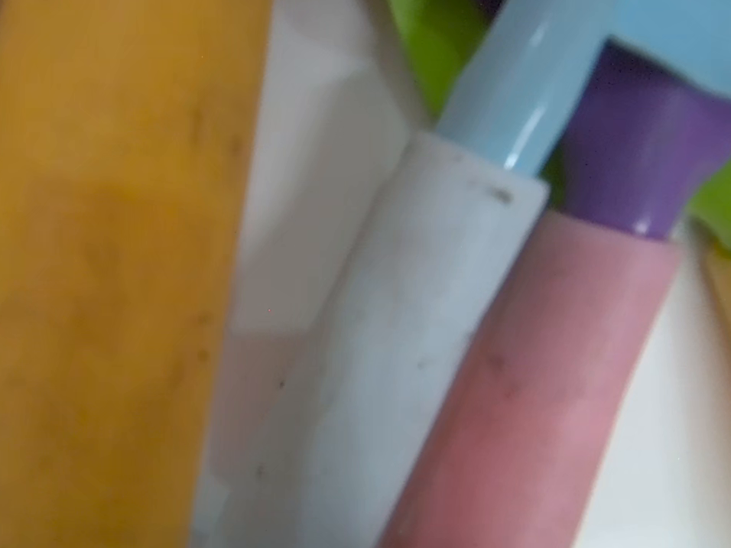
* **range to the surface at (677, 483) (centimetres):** 10.8
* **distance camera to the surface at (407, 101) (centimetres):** 7.8
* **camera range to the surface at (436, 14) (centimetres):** 7.1
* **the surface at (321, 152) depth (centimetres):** 7.7
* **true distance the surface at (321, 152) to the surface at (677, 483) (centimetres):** 8.7
